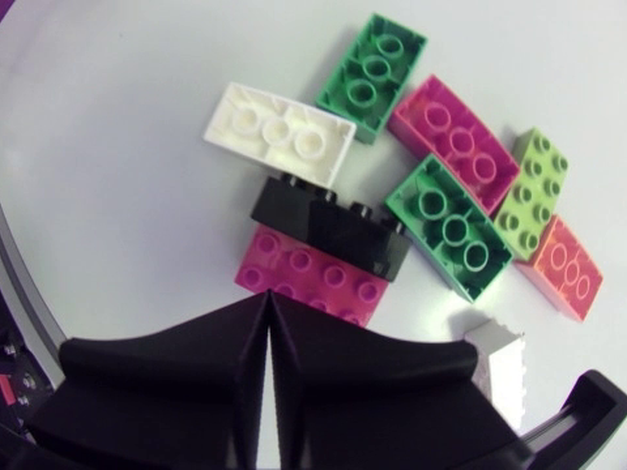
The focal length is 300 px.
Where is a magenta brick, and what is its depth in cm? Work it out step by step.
Pixel: (289, 268)
Edge pixels: (246, 252), (373, 311)
Apparent span = √((373 - 246)² + (311 - 252)²) = 140 px
True span ≈ 6.1 cm
Depth = focal length × true span / apparent span = 300 × 6.1 / 140 = 13.1 cm
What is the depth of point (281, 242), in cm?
12.7
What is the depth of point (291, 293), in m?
0.124
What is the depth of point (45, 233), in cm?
18.8
